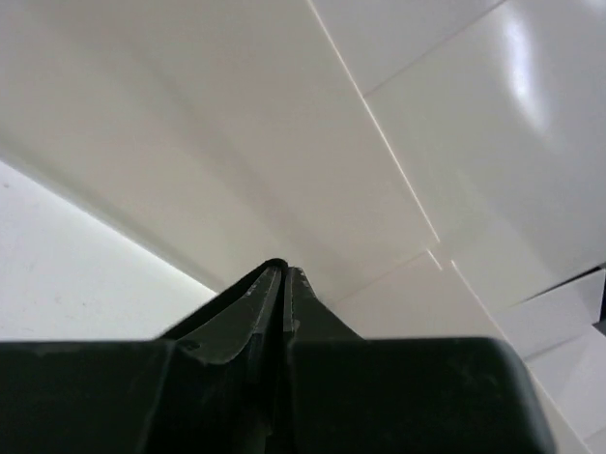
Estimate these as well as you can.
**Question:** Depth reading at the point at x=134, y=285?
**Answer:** Around 0.693m

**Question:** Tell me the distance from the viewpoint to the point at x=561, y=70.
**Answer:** Around 0.773m

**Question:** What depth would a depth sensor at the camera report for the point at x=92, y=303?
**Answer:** Around 0.583m

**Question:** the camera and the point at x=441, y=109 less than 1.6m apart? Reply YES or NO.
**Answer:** YES

